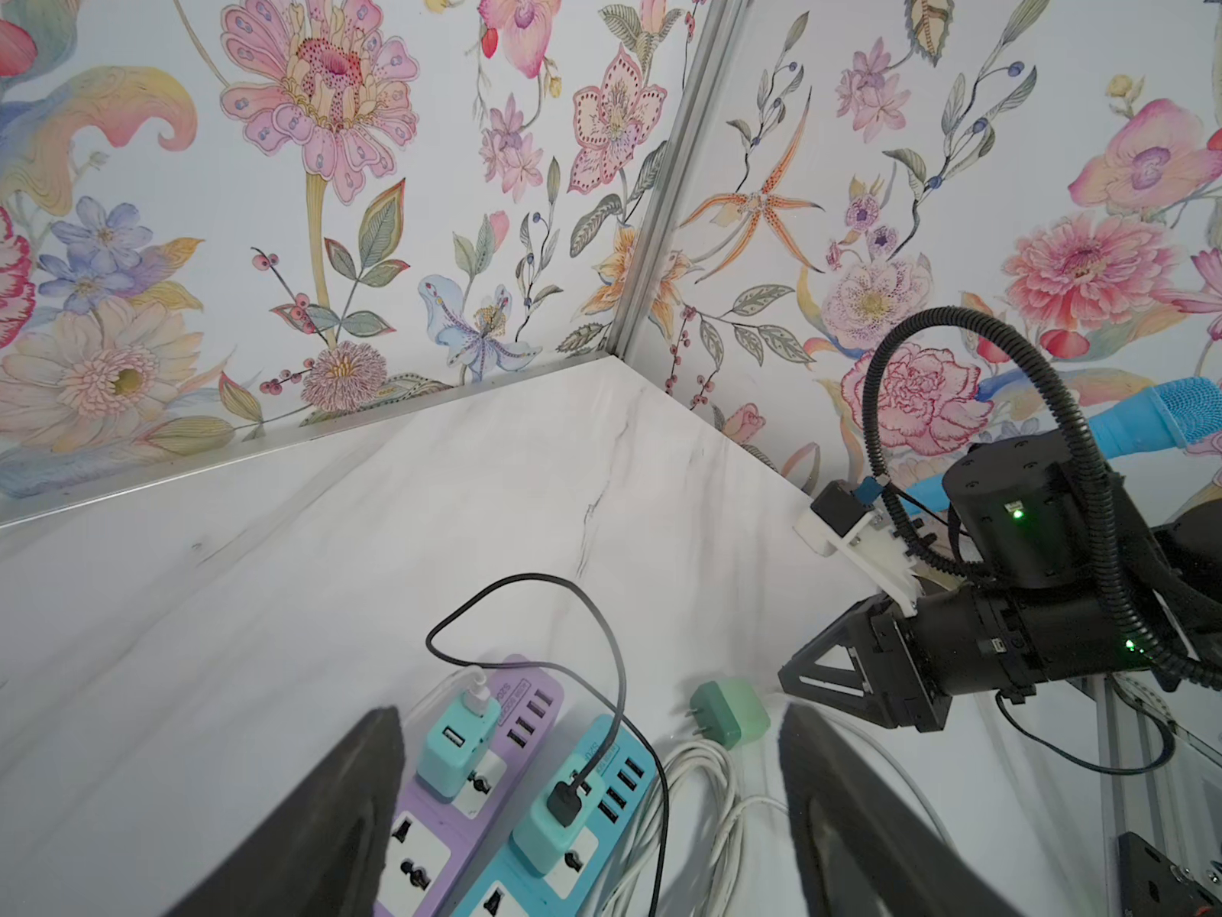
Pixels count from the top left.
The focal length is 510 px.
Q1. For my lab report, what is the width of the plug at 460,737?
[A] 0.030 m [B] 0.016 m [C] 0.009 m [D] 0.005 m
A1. [A]

